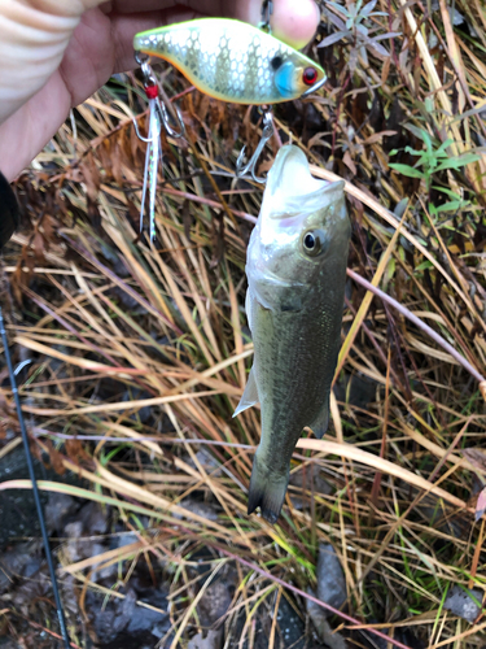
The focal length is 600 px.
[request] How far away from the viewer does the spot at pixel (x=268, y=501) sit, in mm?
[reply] Roughly 277 mm
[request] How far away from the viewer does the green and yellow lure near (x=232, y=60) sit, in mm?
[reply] Roughly 219 mm
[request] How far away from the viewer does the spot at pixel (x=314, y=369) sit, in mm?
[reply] Roughly 247 mm
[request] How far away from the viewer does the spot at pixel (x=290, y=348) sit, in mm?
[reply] Roughly 246 mm
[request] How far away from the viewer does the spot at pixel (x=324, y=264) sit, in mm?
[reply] Roughly 234 mm
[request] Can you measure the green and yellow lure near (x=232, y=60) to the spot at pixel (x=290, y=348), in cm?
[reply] Roughly 11.1 cm
